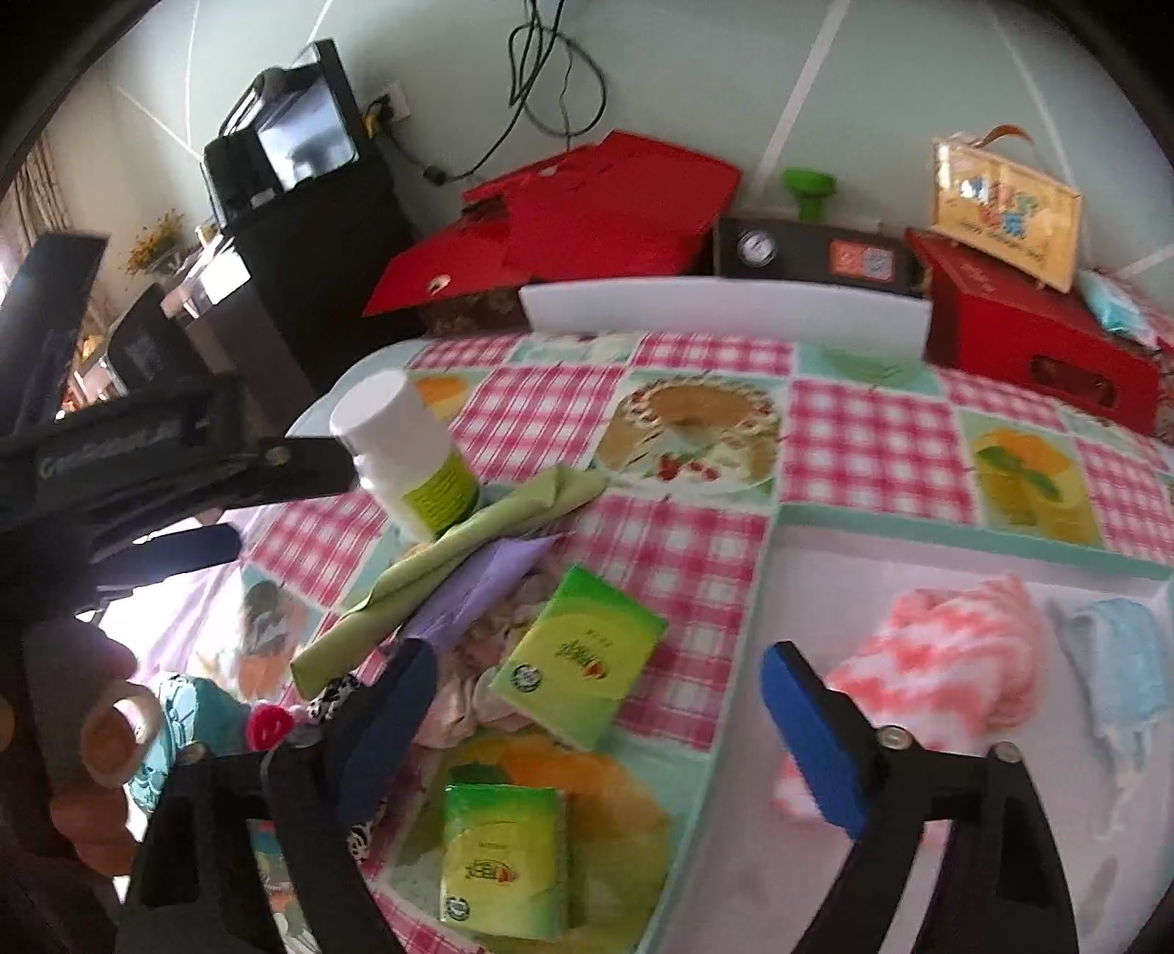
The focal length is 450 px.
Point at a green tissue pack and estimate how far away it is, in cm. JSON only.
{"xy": [580, 657], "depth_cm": 16.7}
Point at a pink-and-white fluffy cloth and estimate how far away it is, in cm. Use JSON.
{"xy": [952, 664], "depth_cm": 10.6}
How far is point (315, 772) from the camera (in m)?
0.06
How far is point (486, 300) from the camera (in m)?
0.60
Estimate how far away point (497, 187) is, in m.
0.40
